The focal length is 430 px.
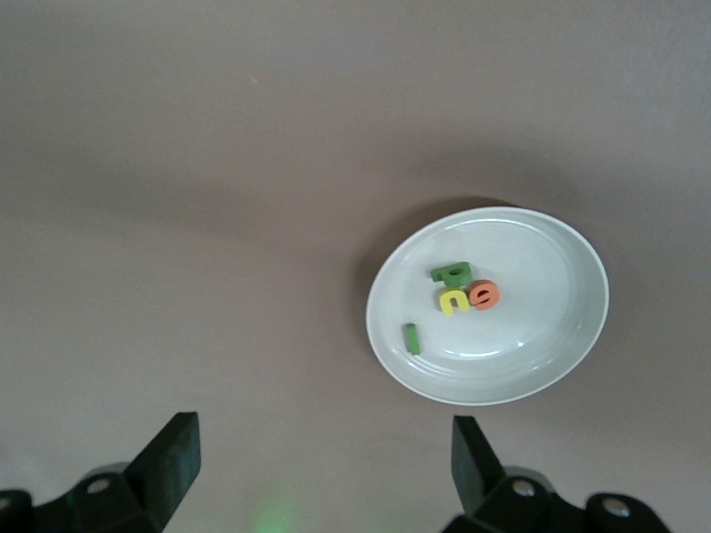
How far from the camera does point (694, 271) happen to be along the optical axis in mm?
357

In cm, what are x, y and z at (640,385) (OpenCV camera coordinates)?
(27.7, 11.6, 41.8)

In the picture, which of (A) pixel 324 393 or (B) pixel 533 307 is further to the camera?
(A) pixel 324 393

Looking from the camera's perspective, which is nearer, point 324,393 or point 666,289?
point 666,289

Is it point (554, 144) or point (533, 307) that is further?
point (533, 307)

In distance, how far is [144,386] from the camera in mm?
447

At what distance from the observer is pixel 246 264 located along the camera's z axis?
0.373 m

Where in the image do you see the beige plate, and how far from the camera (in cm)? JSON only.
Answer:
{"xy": [556, 366], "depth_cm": 38.6}

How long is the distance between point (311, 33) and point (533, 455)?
0.466 m

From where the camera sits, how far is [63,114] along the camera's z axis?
1.043ft

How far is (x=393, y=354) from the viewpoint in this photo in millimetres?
394

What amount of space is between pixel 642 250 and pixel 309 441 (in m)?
0.375

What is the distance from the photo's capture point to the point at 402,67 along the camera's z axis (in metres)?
0.294

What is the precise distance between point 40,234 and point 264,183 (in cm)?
20.6

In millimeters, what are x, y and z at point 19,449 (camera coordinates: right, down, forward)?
(-400, 214, 503)

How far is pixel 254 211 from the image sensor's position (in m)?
0.349

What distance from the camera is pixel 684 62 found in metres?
0.285

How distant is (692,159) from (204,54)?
360mm
